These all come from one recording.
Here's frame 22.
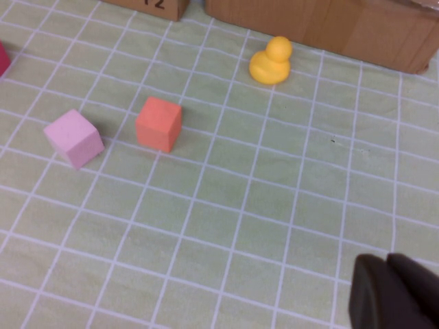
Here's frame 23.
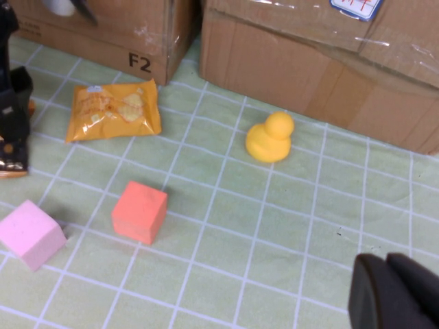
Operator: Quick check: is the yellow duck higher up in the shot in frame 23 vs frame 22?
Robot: No.
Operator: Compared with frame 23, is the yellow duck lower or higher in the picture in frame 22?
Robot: Higher.
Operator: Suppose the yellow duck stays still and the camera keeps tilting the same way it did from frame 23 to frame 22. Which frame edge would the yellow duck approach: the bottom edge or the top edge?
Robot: The top edge.
